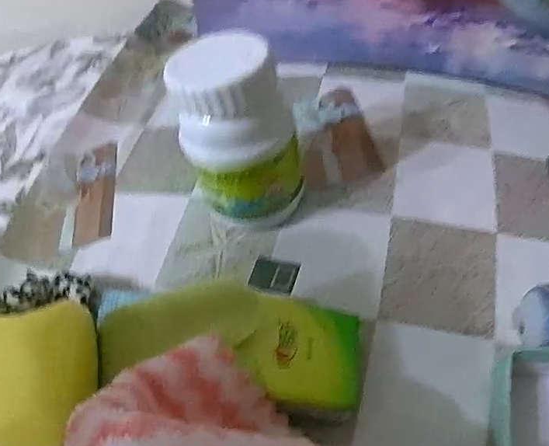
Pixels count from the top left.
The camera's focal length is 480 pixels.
Which one is more distant from the lens: the point at 50,157 or the point at 547,323?
=> The point at 50,157.
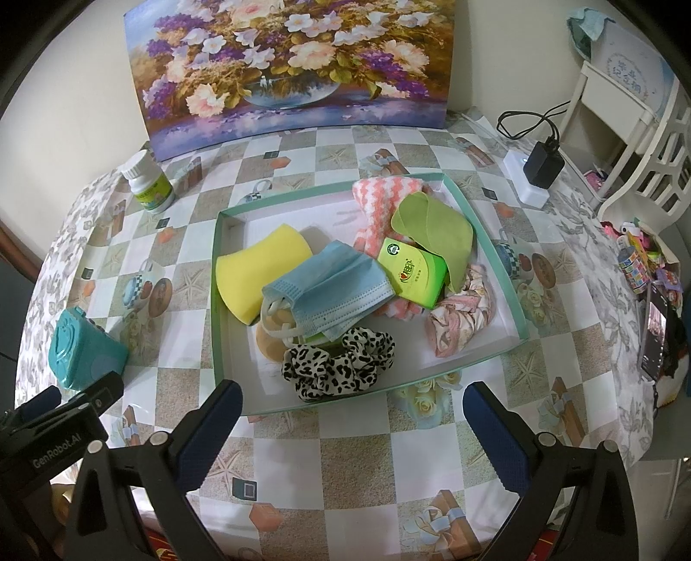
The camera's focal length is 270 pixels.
Which one is more distant from the lens: the point at 540,421 or the point at 165,349?
=> The point at 165,349.
